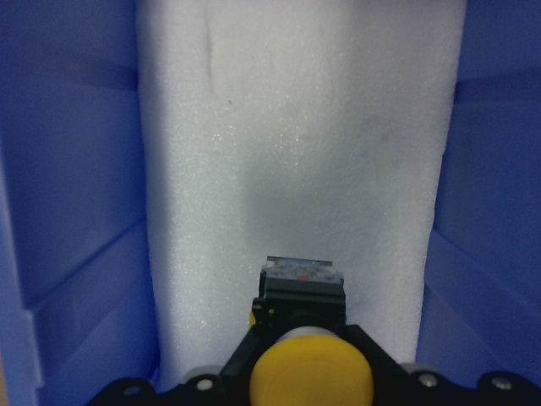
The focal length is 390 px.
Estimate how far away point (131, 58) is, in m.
0.206
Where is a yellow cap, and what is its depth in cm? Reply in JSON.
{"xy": [308, 370], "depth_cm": 11.7}
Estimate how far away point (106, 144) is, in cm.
18.5
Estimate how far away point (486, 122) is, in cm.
18.0
